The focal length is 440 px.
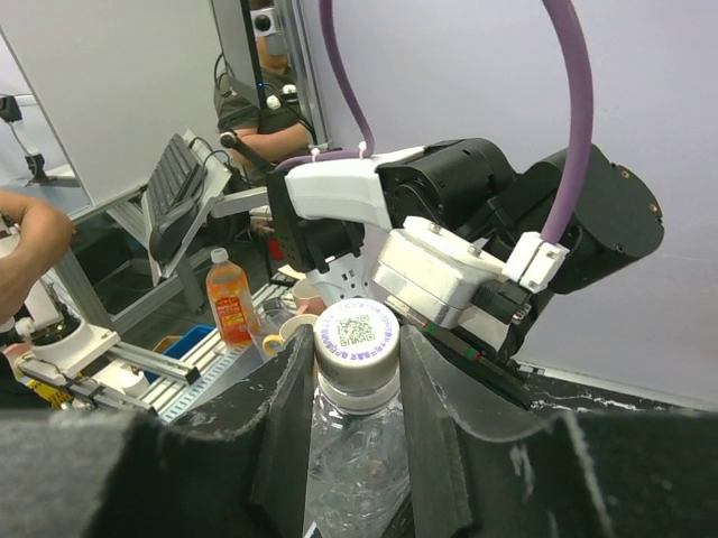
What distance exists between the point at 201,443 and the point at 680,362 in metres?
0.821

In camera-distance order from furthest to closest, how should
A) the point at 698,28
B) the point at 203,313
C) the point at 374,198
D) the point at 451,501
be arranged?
the point at 203,313
the point at 698,28
the point at 374,198
the point at 451,501

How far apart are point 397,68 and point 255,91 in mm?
213

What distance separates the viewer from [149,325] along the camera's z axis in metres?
2.477

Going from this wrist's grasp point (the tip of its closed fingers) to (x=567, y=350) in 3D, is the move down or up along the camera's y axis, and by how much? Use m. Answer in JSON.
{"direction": "down", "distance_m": 0.114}

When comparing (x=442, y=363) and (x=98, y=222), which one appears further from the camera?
(x=98, y=222)

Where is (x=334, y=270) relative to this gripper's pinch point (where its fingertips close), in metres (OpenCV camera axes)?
(-0.031, -0.023, 0.359)

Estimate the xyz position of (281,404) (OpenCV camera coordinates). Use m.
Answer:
(-0.015, 0.024, 0.081)

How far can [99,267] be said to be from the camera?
2537 mm

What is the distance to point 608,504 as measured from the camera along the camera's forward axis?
0.030 m

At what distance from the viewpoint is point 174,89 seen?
226.3cm

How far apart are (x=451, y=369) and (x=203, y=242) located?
288.9 cm

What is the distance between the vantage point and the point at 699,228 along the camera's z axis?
0.565 m

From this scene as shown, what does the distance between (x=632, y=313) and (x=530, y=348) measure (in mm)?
179

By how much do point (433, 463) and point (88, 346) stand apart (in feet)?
3.451

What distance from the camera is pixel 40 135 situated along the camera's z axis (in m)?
2.259

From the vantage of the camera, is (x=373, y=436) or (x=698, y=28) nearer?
(x=373, y=436)

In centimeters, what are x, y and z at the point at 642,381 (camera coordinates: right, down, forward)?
(45.5, 17.6, 71.0)

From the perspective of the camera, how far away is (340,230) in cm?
50.2

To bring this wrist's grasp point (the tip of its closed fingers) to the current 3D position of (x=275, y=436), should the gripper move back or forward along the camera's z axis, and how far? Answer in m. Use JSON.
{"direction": "back", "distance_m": 0.081}

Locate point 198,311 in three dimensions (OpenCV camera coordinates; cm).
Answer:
(-95.7, 21.6, 253.5)

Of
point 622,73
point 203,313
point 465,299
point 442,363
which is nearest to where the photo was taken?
point 442,363

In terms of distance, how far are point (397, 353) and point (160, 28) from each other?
8.386 feet

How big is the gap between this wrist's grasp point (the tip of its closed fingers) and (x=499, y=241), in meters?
0.136

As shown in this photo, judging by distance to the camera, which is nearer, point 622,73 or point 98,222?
point 622,73

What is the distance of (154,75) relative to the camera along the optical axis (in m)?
2.161

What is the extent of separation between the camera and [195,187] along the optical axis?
2.150 ft
